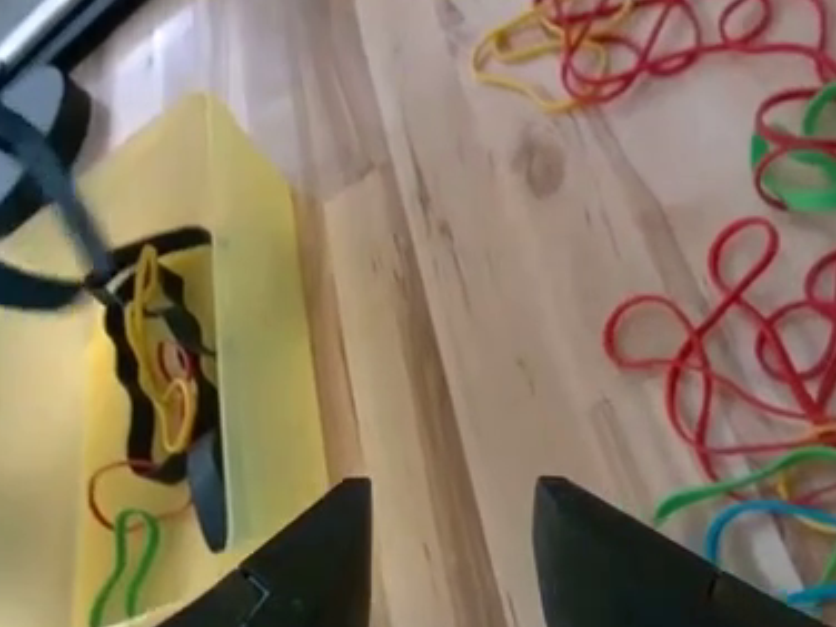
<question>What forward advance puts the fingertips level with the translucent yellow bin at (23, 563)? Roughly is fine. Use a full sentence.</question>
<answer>The axial distance from the jaws to the translucent yellow bin at (23, 563) is 8 in.</answer>
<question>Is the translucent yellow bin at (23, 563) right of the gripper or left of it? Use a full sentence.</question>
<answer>To line up with the translucent yellow bin at (23, 563), the gripper must shift left.</answer>
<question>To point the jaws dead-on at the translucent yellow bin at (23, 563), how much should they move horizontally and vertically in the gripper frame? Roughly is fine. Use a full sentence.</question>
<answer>To center the translucent yellow bin at (23, 563) on the tool axis, the gripper moves 8 in to the left and 6 in down.</answer>
